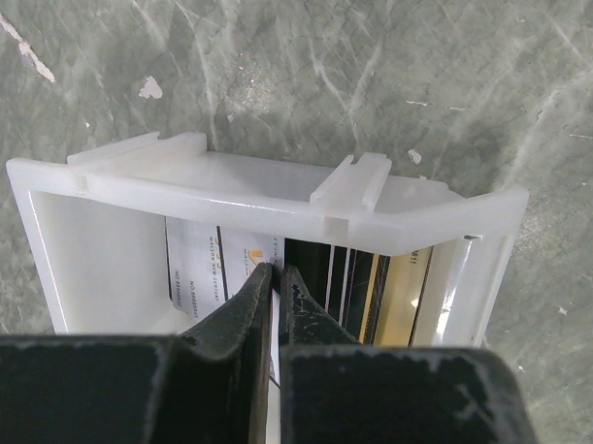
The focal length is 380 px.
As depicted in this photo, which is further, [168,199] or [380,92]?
[380,92]

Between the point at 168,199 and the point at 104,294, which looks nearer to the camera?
the point at 168,199

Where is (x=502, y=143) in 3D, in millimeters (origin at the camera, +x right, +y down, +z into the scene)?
(83, -32, 153)

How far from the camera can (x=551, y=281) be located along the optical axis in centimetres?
16.8

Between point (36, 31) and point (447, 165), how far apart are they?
0.734ft

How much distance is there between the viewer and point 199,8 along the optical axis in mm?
172

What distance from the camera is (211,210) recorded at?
4.56 inches

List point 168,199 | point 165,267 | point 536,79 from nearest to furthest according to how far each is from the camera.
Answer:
point 168,199, point 536,79, point 165,267

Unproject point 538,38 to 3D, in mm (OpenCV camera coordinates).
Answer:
(87, -66, 137)

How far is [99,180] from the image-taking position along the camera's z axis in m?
0.126

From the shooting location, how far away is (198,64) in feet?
0.597

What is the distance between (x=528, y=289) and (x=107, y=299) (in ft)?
0.652

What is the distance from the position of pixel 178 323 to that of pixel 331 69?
16.3 cm

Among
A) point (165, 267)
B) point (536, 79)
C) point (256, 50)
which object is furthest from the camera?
point (165, 267)

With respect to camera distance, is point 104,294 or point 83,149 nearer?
point 104,294

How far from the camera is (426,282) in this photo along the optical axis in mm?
173

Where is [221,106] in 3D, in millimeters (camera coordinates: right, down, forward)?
(-37, -57, 186)

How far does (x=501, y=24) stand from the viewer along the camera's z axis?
0.455 ft

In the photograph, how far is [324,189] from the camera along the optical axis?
0.370 feet

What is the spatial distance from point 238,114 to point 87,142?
10.2cm

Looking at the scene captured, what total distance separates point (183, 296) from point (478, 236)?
0.521ft

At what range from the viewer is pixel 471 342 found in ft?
0.509

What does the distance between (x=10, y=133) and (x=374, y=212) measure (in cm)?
25.1
